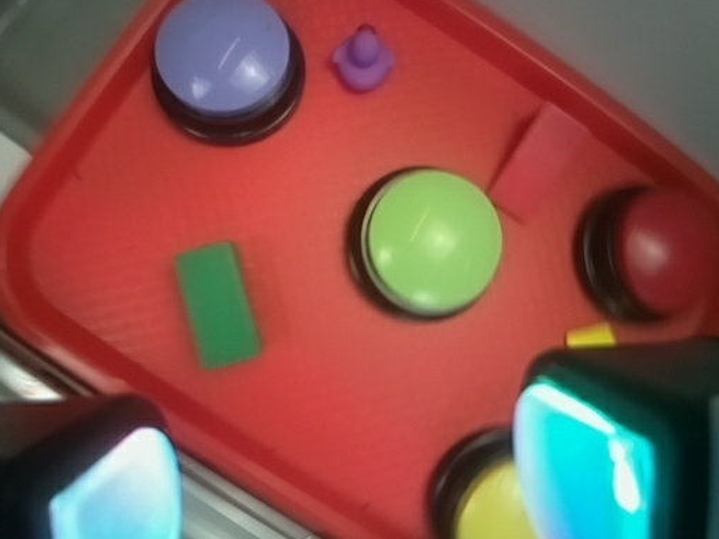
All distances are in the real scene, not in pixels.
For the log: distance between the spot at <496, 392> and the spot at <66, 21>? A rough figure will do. Approximately 13 in
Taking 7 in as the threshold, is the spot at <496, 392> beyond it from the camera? Yes
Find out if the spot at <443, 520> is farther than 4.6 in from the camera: Yes
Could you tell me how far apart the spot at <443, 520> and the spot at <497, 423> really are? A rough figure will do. Approximately 2 in
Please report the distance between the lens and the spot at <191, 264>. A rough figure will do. Approximately 9 in
